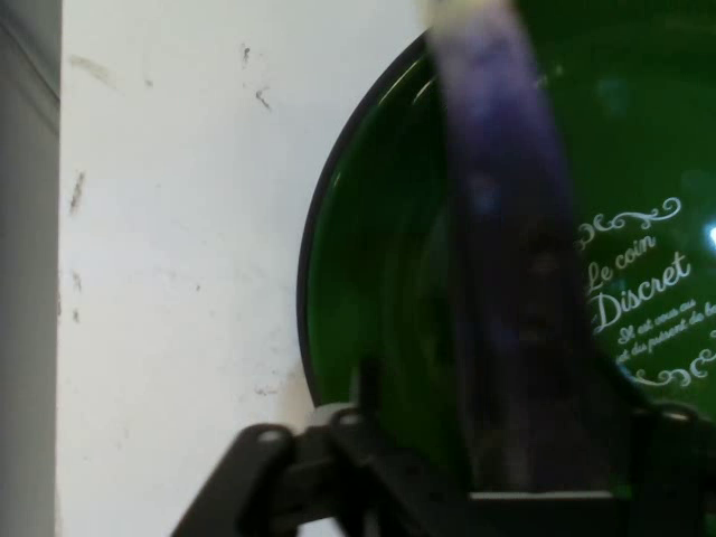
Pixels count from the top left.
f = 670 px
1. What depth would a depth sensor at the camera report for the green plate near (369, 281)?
256 millimetres.
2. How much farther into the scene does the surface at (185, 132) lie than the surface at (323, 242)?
45 millimetres.
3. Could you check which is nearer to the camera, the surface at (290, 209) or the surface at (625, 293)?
The surface at (625, 293).
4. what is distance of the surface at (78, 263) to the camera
316 millimetres.
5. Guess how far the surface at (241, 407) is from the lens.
292 millimetres.
